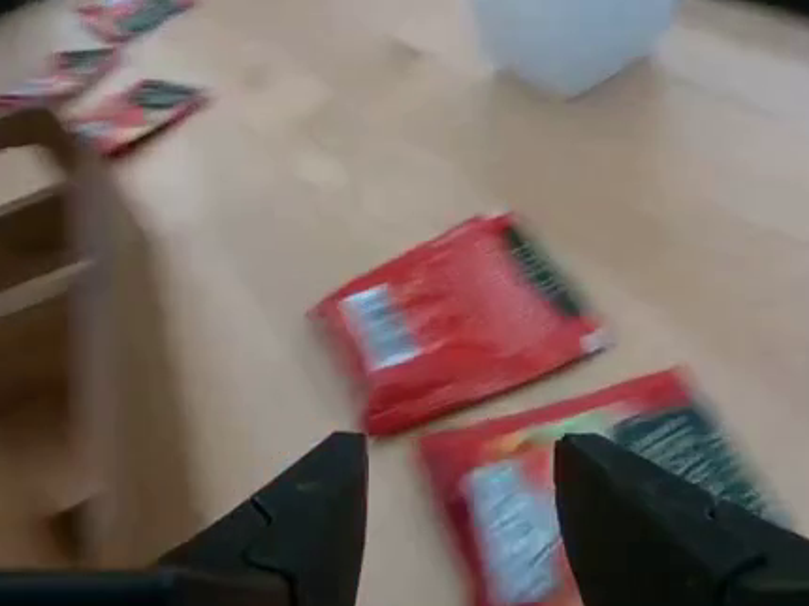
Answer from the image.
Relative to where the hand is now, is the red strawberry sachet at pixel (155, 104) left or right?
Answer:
left
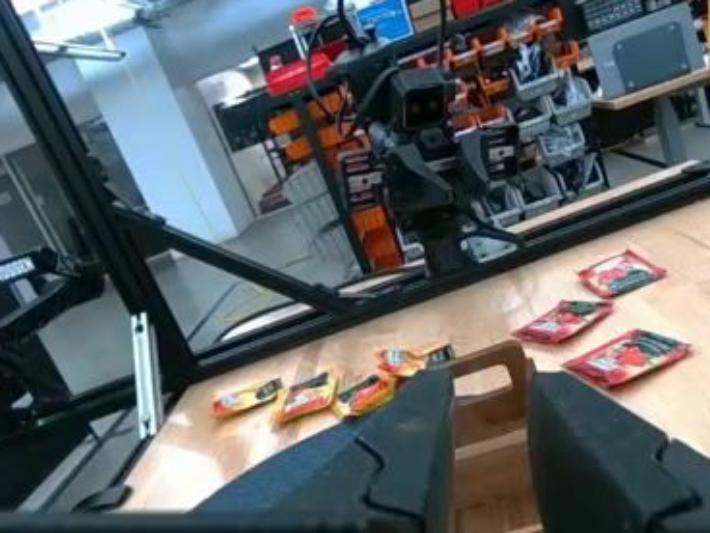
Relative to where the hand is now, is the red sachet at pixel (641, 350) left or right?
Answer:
right
